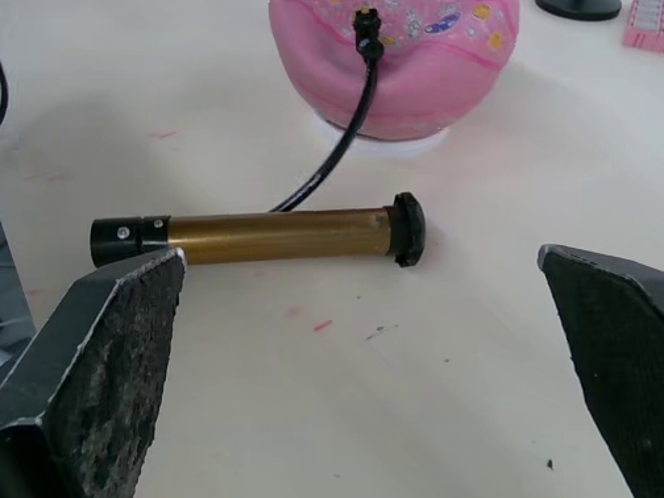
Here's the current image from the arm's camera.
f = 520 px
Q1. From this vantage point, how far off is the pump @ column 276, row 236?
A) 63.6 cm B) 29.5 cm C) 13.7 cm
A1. B

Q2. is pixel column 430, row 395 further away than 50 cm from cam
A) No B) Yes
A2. A

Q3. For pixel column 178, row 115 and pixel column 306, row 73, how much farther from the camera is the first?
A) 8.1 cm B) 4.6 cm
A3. A

